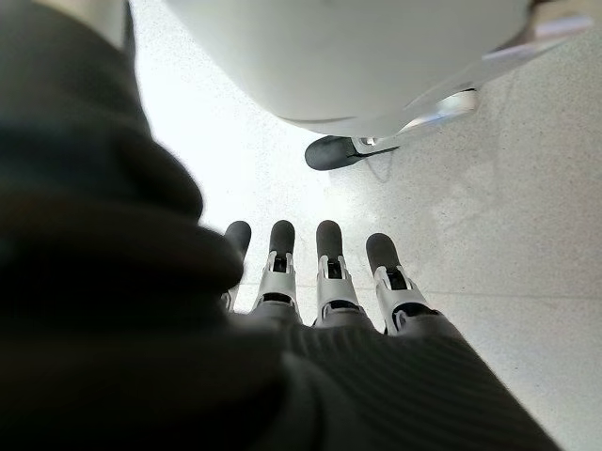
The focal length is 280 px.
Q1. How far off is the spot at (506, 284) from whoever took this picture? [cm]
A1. 38.9 cm

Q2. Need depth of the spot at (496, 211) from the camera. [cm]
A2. 37.3 cm

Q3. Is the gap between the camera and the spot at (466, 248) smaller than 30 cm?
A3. no

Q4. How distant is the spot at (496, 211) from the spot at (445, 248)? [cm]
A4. 7.9 cm

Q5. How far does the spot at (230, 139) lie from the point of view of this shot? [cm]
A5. 50.9 cm

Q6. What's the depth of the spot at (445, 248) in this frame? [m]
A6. 0.409 m

